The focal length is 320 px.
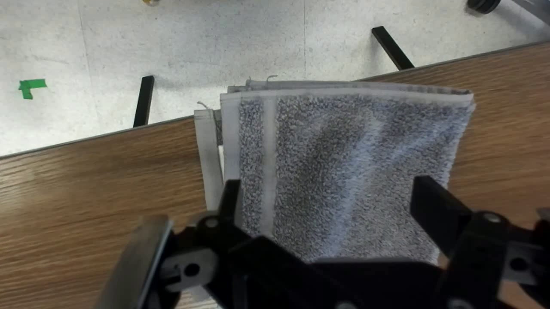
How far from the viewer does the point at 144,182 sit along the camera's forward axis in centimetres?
23.8

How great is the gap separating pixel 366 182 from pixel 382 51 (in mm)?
790

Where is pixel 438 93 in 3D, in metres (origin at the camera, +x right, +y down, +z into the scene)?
(0.104, -0.040, 0.202)

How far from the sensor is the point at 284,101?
20.1 centimetres

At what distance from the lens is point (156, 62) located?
920 millimetres

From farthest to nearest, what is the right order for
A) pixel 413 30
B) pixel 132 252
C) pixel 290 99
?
1. pixel 413 30
2. pixel 290 99
3. pixel 132 252

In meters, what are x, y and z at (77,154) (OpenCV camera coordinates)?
(-0.146, -0.001, 0.233)

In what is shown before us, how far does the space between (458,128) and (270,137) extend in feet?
0.405

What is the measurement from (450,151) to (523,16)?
947mm

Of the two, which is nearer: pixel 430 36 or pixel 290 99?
pixel 290 99

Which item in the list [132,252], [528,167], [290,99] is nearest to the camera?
[132,252]

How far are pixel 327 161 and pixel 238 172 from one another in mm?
60

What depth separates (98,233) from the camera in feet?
0.812

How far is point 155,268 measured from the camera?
91mm

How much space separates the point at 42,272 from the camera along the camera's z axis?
10.05 inches

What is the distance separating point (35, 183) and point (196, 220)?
123 millimetres

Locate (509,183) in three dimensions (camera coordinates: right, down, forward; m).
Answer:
(0.177, 0.021, 0.238)

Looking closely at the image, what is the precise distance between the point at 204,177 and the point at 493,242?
7.20 inches

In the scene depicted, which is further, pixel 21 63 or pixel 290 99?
pixel 21 63

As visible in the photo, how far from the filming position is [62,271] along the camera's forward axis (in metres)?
0.255

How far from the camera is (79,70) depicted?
3.036ft

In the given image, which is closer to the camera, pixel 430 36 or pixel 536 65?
pixel 536 65

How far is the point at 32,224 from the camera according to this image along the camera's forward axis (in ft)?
0.801
